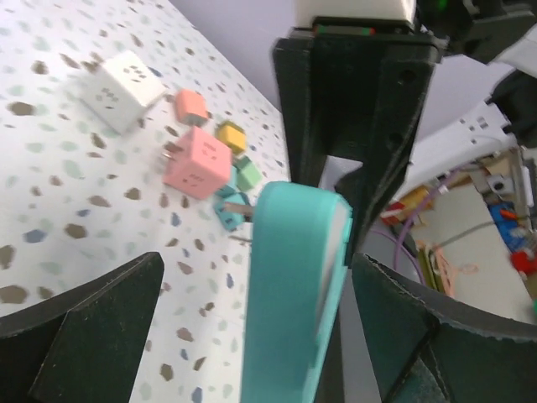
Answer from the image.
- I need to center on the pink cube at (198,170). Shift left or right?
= left
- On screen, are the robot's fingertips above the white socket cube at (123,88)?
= no
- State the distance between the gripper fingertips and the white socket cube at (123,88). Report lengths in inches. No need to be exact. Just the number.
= 11
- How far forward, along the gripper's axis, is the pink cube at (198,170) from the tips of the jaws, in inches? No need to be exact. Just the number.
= 8
